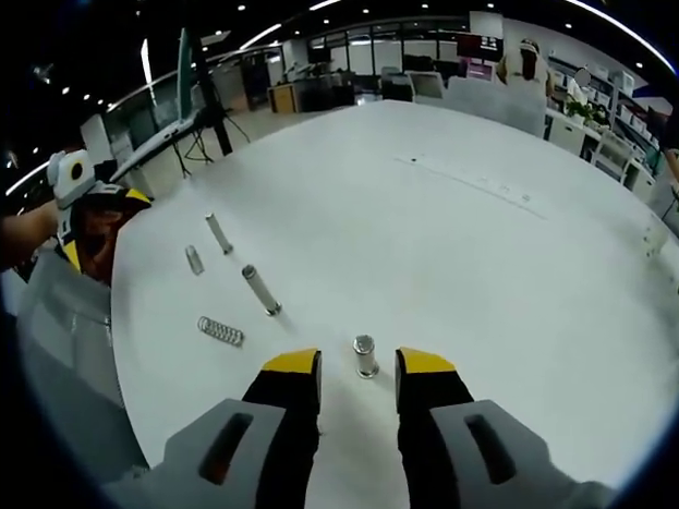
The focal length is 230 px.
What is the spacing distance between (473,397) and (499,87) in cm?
108.1

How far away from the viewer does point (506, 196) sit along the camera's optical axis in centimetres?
29.0

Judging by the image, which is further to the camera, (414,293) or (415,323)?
(414,293)

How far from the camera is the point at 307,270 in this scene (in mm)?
237

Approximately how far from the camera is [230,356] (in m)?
0.176

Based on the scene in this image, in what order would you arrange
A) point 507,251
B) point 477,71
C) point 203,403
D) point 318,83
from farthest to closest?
point 318,83 → point 477,71 → point 507,251 → point 203,403

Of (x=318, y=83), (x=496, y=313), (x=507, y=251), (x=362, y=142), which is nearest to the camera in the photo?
(x=496, y=313)

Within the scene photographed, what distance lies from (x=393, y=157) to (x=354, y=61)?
5.741 meters

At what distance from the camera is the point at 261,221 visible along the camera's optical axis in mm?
311

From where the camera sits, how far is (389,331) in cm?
17.9

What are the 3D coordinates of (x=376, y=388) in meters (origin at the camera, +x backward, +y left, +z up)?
(-0.148, -0.026, -0.099)

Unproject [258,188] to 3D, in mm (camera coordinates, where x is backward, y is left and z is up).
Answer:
(-387, 146, 119)

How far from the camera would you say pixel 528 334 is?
0.483 feet

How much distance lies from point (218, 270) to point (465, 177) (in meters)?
0.403

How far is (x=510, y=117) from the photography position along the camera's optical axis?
62.1 centimetres

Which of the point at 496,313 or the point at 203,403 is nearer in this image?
the point at 203,403

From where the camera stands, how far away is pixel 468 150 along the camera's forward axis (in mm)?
421

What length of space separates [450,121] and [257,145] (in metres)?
0.620

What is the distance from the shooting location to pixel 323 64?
153.13 inches

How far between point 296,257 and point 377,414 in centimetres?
17.7

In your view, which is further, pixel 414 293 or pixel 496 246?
pixel 496 246

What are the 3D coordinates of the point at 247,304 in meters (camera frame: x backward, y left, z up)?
(-0.215, 0.092, -0.050)

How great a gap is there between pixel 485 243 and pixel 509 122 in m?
0.850
